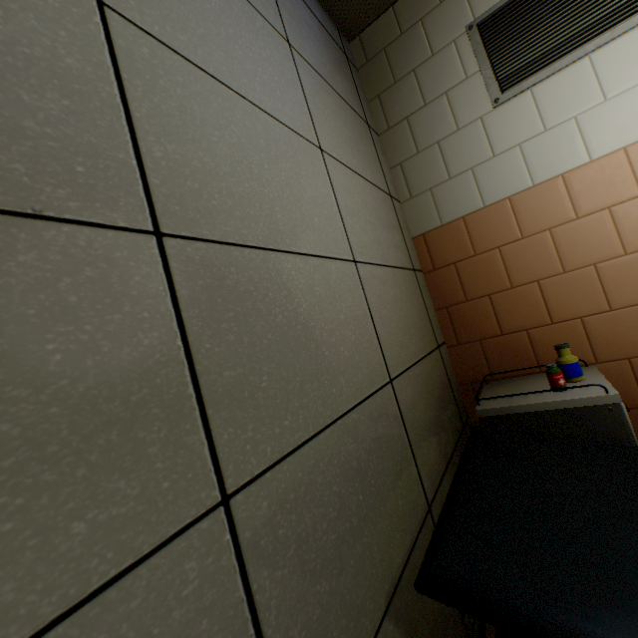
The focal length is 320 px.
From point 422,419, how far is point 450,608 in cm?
63

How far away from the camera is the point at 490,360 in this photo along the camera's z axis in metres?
1.93

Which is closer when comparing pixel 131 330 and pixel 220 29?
pixel 131 330

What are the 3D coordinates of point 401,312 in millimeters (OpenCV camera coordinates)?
(399, -31, 1546)

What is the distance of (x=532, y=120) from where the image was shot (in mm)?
1724

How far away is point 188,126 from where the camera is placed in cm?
73

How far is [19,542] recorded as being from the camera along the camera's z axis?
0.34 meters

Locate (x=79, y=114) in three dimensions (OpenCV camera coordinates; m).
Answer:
(-0.40, -0.34, 0.53)

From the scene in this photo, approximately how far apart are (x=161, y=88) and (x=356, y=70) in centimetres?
200

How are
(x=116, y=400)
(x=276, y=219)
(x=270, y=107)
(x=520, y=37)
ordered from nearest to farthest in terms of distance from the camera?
(x=116, y=400), (x=276, y=219), (x=270, y=107), (x=520, y=37)

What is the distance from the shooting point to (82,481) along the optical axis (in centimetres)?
40

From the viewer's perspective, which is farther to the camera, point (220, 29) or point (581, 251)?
point (581, 251)

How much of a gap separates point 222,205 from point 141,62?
32 cm

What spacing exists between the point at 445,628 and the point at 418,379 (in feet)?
2.79

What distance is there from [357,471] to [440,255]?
1567 mm

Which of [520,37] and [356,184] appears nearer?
[356,184]

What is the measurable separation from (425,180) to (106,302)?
2049 millimetres

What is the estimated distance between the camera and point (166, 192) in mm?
627

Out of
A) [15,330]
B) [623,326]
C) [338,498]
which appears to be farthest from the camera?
[623,326]

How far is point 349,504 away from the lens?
0.82 metres

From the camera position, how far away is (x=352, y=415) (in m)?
0.94

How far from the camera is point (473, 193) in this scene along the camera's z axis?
1907 mm

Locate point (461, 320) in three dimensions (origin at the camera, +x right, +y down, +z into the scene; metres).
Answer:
(0.89, 0.01, 2.00)
